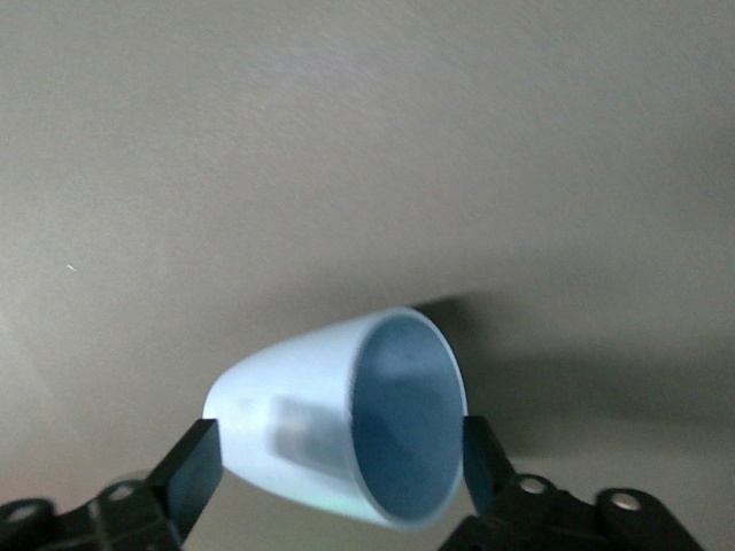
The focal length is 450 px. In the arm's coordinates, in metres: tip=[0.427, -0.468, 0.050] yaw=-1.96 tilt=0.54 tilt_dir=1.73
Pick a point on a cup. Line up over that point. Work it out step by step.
Cup: at (340, 418)
Spot straight below the gripper: (343, 448)
Gap right in the image ~ 0.007 m
Gap up in the image ~ 0.025 m
Image right, in the arm's axes = (cos(yaw), sin(yaw)) = (cos(-1.96), sin(-1.96)) = (-0.379, -0.925)
Image up, in the arm's axes = (-sin(yaw), cos(yaw)) = (0.925, -0.379)
Move = gap right * image right + gap up * image up = 0.007 * (-0.379, -0.925) + 0.025 * (0.925, -0.379) = (0.020, -0.016) m
Goal = tip + move = (0.427, -0.468) + (0.020, -0.016) = (0.447, -0.484) m
Length of the move = sqrt(0.020**2 + (-0.016)**2) = 0.026 m
Lined up before moving (within 0.02 m)? 0.026 >= 0.02, so no
